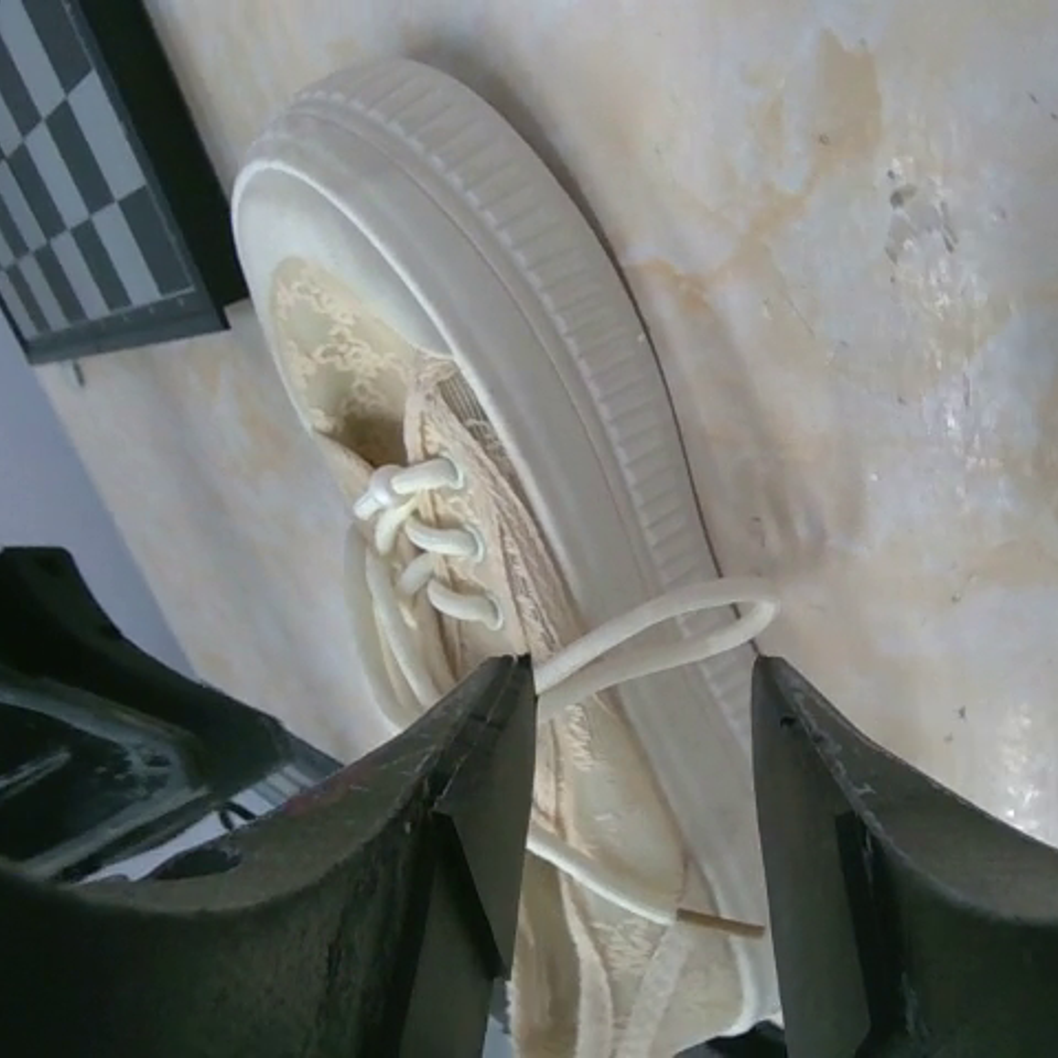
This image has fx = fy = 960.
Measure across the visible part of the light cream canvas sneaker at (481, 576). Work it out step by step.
Real span ~ 9.0 cm
Opposite edges: (358, 629), (691, 487)
Span in the image = sqrt((691 - 358)**2 + (629 - 487)**2) = 362 px
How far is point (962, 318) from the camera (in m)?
0.157
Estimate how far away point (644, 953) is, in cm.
21.0
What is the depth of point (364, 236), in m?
0.186
